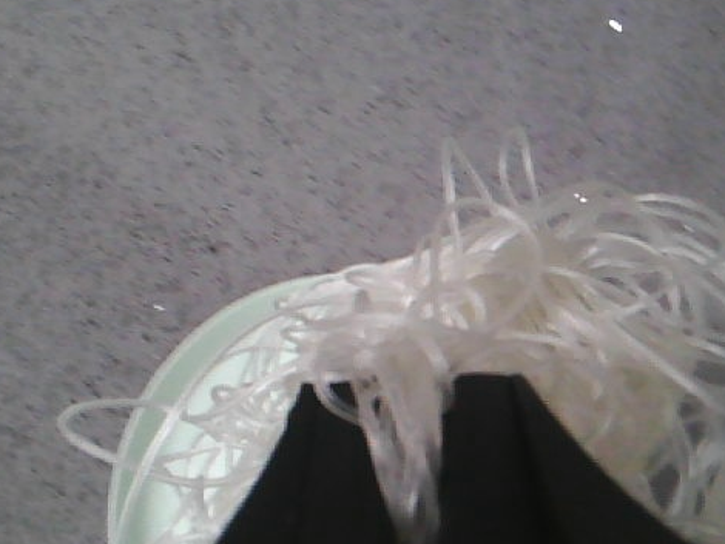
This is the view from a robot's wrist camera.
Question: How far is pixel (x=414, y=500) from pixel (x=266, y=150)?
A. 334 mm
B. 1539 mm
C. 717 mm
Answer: A

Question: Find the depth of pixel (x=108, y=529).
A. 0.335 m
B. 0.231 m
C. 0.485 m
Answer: A

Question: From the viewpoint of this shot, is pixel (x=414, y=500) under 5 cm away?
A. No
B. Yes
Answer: A

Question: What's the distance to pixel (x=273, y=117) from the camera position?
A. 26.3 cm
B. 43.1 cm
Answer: B

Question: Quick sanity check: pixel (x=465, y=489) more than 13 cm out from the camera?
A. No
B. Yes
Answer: A

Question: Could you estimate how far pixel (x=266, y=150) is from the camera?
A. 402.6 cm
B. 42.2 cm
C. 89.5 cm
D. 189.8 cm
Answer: B

